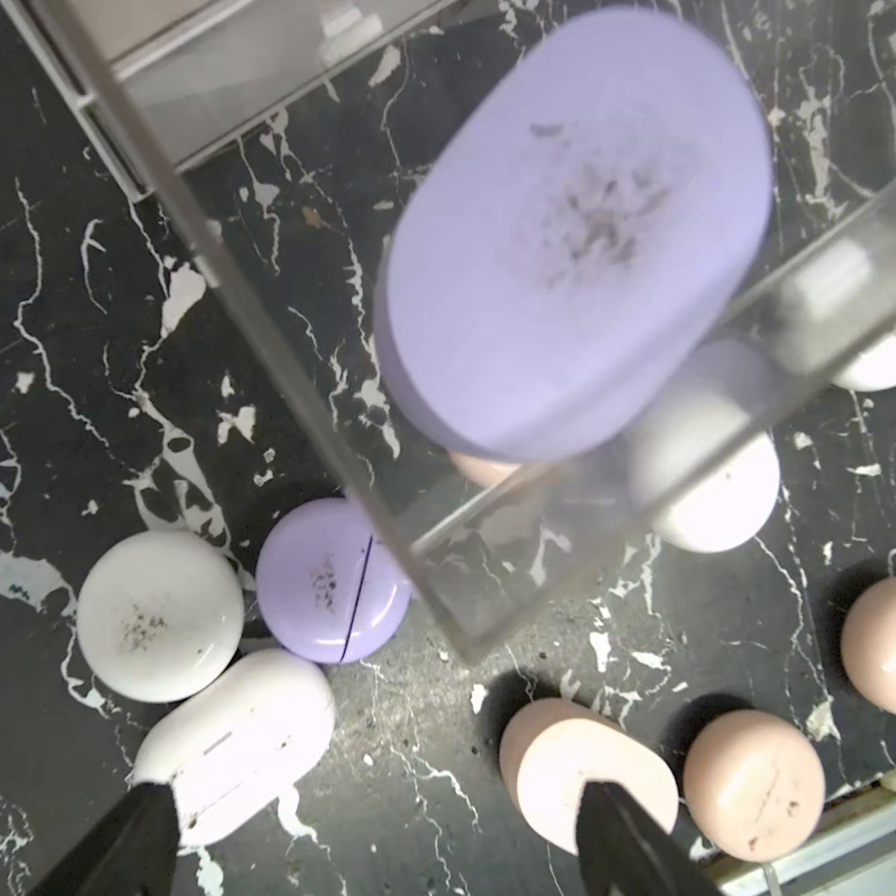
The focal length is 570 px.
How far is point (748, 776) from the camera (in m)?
0.198
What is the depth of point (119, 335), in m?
0.184
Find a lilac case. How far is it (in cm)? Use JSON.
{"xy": [329, 580], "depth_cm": 17.5}
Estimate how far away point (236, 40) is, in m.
0.185
